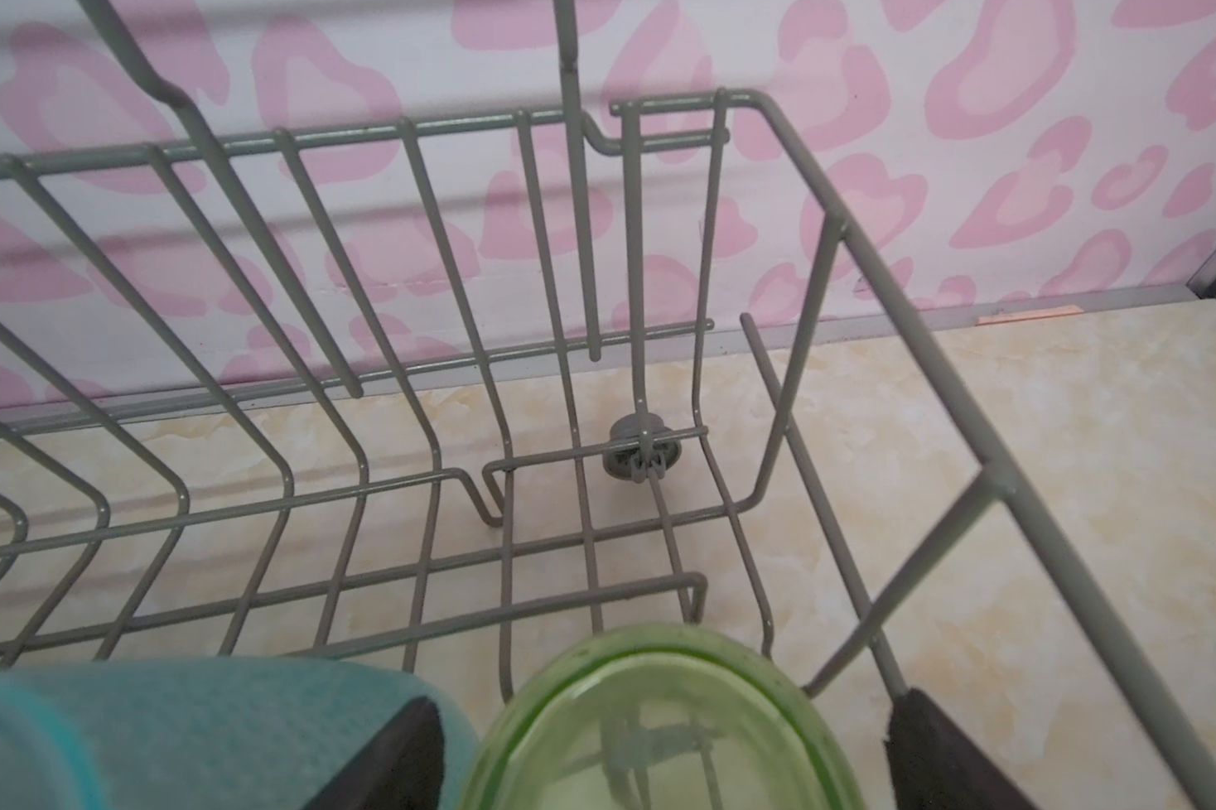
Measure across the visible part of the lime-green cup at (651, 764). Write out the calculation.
Real size ≈ 5.8 cm
Edge pixels: (475, 764), (849, 764)
Apparent size = 849 − 475 = 374 px
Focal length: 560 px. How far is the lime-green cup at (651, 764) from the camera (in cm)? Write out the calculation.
Depth = focal length × real size / apparent size = 560 × 5.8 / 374 = 8.7 cm
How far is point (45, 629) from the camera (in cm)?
21.5
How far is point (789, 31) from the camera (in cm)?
24.3
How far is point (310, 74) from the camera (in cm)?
22.4
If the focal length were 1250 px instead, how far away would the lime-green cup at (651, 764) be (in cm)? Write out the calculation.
Depth = focal length × real size / apparent size = 1250 × 5.8 / 374 = 19.4 cm
